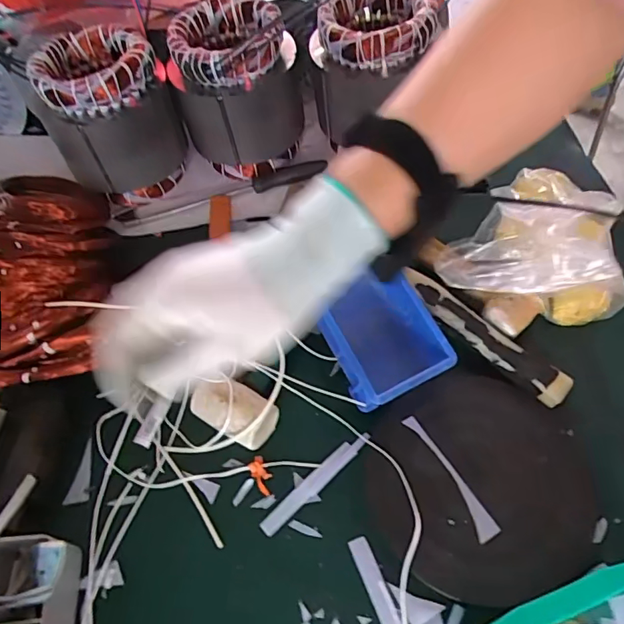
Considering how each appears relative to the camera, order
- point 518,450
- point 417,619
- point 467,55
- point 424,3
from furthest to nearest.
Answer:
1. point 424,3
2. point 518,450
3. point 417,619
4. point 467,55

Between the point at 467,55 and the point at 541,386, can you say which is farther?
the point at 541,386

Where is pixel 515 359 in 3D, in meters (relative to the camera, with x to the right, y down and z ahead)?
(0.197, 0.046, 0.481)

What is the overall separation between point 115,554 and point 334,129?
1.759ft

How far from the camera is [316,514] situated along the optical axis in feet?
1.472

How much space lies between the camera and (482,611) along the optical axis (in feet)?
1.310

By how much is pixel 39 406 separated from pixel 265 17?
0.509m

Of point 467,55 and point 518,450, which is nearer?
point 467,55

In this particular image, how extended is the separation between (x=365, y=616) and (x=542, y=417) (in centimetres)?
23.8

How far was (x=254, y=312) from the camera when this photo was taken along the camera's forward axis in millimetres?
258

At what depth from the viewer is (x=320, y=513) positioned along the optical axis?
0.449 metres

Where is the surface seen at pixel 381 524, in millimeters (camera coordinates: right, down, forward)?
(61, 186, 435)

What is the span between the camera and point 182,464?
0.479m

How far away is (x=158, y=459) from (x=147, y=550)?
79 mm

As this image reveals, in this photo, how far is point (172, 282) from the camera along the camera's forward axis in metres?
0.269

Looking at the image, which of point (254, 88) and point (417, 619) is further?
point (254, 88)

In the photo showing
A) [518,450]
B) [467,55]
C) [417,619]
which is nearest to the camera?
[467,55]

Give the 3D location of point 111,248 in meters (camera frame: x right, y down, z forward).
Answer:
(-0.236, -0.075, 0.582)

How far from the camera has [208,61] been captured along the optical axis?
0.553m

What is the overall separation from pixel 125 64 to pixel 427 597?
60.8 cm

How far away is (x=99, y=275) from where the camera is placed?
559 mm

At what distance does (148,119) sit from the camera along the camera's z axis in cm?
61.7

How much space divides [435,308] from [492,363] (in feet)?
0.254
